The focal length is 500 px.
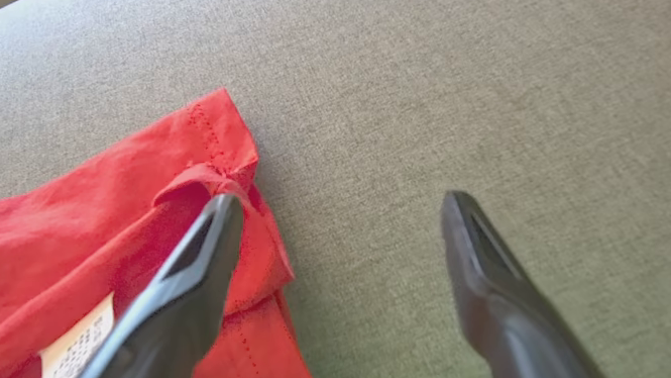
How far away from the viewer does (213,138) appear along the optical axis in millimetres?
176

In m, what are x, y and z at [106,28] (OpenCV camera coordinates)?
(-0.126, -0.087, 0.267)

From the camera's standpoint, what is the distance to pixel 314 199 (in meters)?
0.177

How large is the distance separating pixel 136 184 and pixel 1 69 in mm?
171

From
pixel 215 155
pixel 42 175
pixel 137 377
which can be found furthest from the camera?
pixel 42 175

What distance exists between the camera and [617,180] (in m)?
0.153

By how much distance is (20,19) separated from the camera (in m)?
0.305

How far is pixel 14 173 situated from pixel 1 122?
42 millimetres

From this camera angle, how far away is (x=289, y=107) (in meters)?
0.201

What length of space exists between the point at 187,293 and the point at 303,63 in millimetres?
148

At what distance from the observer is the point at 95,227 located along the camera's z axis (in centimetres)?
16.8

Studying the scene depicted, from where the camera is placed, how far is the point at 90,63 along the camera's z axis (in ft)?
0.827

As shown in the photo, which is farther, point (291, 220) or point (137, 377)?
point (291, 220)

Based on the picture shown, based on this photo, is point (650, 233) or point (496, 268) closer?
point (496, 268)

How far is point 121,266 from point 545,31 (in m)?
0.172

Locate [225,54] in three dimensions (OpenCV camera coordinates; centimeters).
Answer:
(-5.1, -6.2, 22.7)

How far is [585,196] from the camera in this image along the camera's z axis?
153 mm

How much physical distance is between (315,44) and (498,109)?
8.5cm

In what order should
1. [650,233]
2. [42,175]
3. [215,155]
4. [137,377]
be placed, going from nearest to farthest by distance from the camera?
[137,377]
[650,233]
[215,155]
[42,175]

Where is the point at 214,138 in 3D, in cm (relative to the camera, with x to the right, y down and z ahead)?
(-4.2, -1.7, 17.6)

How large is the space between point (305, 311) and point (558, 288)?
0.072 metres

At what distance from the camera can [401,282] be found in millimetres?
155
